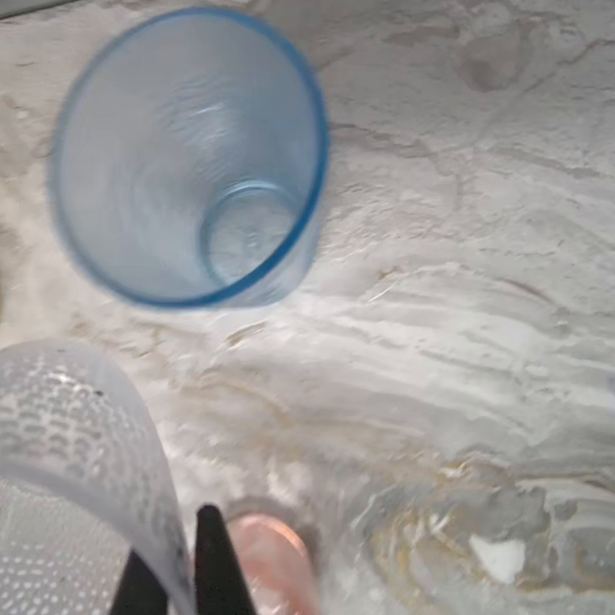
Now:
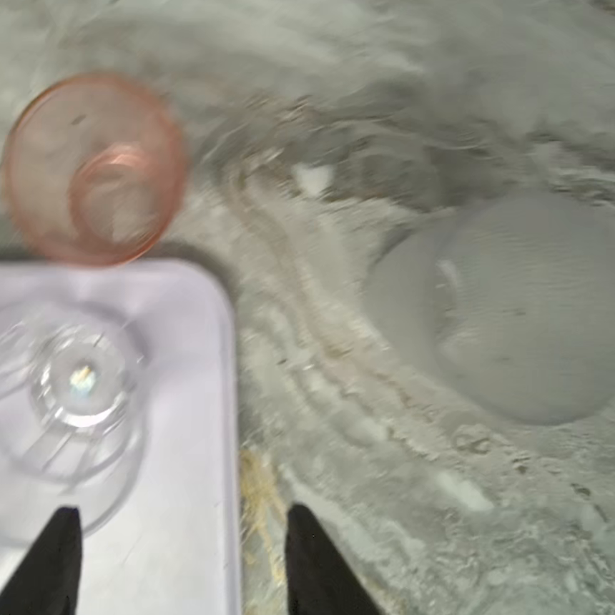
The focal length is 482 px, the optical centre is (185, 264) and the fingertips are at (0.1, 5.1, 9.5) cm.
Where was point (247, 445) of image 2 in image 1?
out of view
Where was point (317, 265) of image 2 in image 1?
out of view
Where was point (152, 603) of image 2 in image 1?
out of view
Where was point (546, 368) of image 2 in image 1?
out of view
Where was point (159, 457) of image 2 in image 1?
out of view
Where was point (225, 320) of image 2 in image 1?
out of view
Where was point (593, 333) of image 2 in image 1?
out of view
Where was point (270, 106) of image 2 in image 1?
[429, 460]
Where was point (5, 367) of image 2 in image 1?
out of view
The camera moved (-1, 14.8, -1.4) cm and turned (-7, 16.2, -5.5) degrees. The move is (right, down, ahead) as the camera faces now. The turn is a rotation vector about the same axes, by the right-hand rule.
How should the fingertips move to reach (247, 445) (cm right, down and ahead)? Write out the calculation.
In image 1: out of view, so can't triangulate
Estimated depth ≈ 26.3 cm
Right of the camera ≈ 3.3 cm
Down from the camera ≈ 9.2 cm
From the fingertips = (right, down, depth) - fingertips = (3.3, 9.2, 26.3) - (0.1, 5.1, 9.5) = (3.2, 4.1, 16.8) cm
Between the fingers? no
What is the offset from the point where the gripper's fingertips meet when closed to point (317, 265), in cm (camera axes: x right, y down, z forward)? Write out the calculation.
In image 1: out of view, so can't triangulate
Estimated depth ≈ 26.8 cm
Right of the camera = (x - centre x) · depth / focal length = (317 - 185) · 26.8 / 482 = 7.3 cm
Down from the camera = (y - centre y) · depth / focal length = (265 - 264) · 26.8 / 482 = 0.1 cm
From the fingertips = (right, down, depth) - fingertips = (7.3, 0.1, 26.8) - (0.1, 5.1, 9.5) = (7.2, -5.0, 17.3) cm
Between the fingers? no
